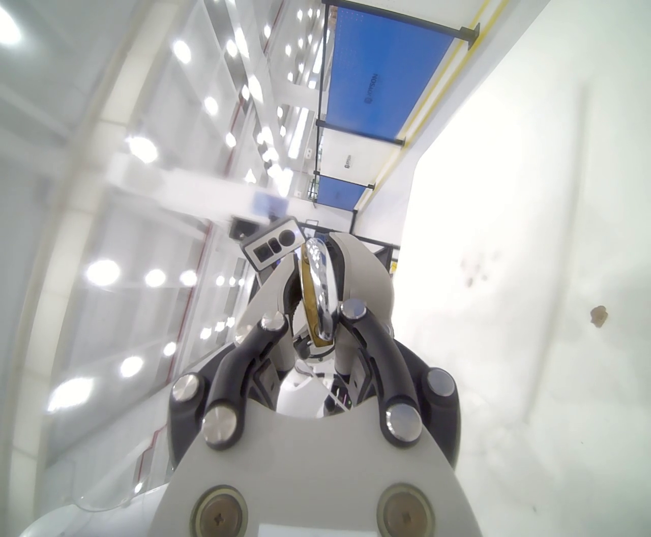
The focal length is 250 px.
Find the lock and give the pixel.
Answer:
[319, 299]

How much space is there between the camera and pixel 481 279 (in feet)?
0.897

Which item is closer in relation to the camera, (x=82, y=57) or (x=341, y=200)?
(x=82, y=57)

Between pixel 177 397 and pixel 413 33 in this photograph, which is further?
pixel 413 33

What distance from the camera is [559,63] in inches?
8.33

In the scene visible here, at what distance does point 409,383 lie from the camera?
0.067m

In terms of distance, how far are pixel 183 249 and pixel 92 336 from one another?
165.7 centimetres

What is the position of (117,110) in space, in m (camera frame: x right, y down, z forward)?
(-1.894, -1.398, 2.118)

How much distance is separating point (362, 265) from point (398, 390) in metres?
0.058

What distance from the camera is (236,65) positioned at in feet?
12.002

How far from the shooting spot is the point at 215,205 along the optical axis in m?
3.491

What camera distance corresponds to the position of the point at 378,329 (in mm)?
84

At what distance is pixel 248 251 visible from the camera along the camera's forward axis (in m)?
0.246

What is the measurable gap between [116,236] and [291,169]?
3.508 metres

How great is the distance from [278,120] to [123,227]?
361.4cm

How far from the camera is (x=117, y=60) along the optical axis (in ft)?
6.866

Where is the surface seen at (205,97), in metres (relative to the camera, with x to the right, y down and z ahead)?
(-1.636, -2.276, 3.287)

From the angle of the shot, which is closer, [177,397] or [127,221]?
[177,397]
